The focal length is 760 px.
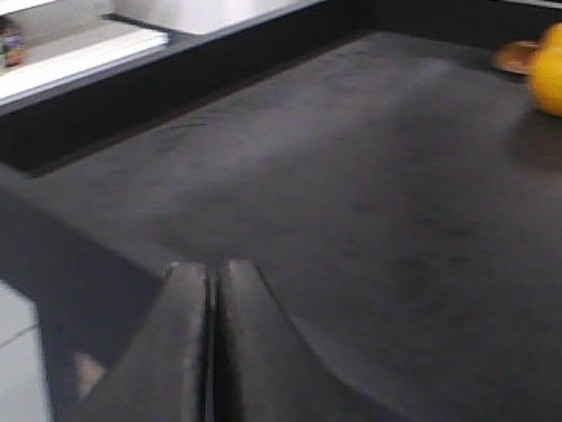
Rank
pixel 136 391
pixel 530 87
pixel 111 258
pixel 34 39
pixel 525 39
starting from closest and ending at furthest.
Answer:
pixel 136 391, pixel 111 258, pixel 530 87, pixel 525 39, pixel 34 39

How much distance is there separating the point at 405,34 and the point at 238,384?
1.07 meters

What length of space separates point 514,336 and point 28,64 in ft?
7.94

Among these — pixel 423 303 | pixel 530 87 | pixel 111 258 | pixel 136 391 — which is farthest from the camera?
pixel 530 87

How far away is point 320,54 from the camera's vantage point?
1042 mm

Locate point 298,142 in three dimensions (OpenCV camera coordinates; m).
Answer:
(0.018, -0.070, 0.798)

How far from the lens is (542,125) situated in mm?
826

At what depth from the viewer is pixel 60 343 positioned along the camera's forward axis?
2.439 feet

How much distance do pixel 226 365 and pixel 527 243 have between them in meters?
0.57

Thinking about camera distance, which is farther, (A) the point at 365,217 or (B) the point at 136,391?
(A) the point at 365,217

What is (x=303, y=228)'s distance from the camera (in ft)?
2.14

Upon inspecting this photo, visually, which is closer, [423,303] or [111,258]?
[111,258]

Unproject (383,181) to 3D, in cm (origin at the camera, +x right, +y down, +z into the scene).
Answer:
(9.4, -2.8, 72.4)

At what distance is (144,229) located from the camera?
0.65m

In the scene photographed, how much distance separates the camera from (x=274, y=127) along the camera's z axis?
2.734ft

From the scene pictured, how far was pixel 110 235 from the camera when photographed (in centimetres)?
51.8

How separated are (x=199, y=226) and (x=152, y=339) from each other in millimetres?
564

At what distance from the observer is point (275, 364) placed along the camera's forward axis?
89 millimetres

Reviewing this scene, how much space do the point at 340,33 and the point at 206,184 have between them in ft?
1.49

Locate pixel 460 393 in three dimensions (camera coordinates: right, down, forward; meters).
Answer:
(0.106, 0.108, 0.490)

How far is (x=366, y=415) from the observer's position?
8.2cm

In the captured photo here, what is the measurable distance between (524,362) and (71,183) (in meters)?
0.42

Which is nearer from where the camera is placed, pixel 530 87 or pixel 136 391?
pixel 136 391
